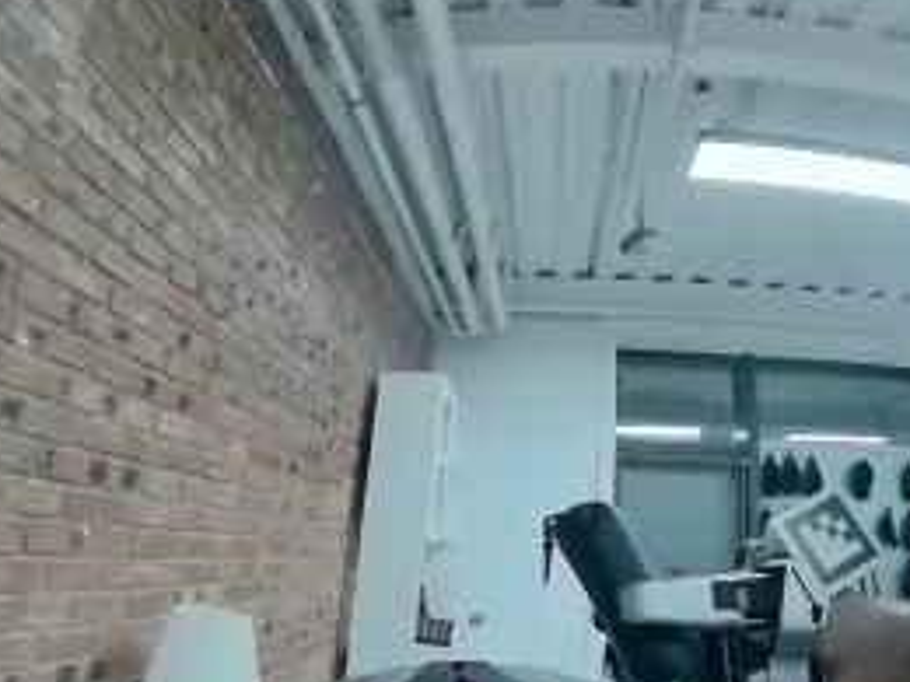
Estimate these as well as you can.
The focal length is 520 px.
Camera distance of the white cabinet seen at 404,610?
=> Around 186.9 cm.
